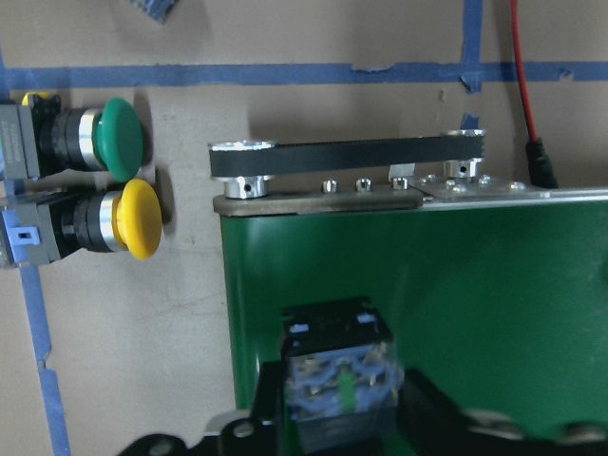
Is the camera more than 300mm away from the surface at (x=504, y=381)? Nope.
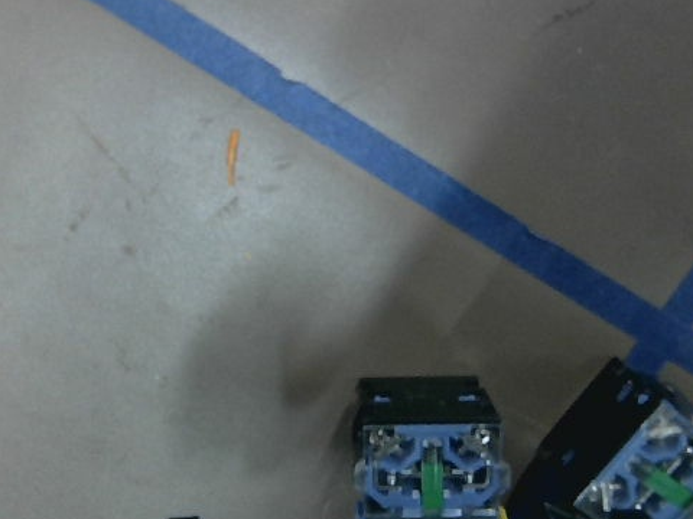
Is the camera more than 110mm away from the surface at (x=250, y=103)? Yep.
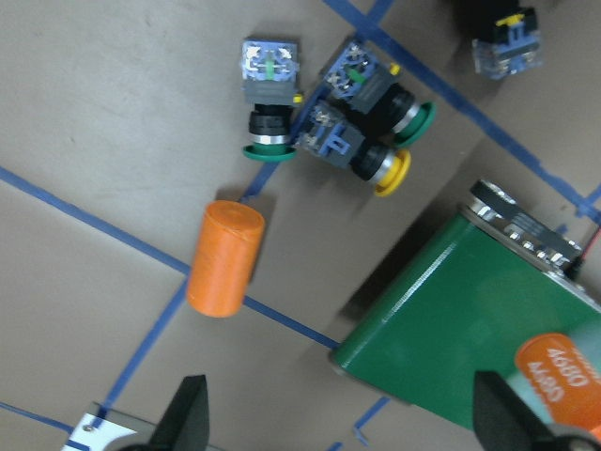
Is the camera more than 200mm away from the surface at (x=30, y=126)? Yep.
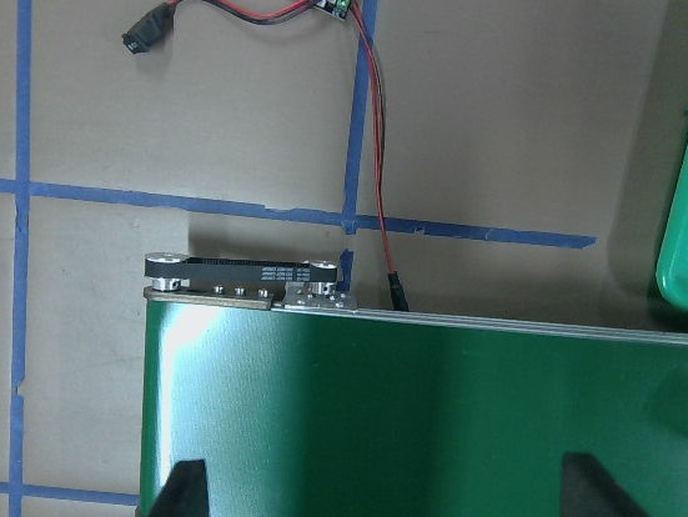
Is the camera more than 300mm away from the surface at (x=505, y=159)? Yep.
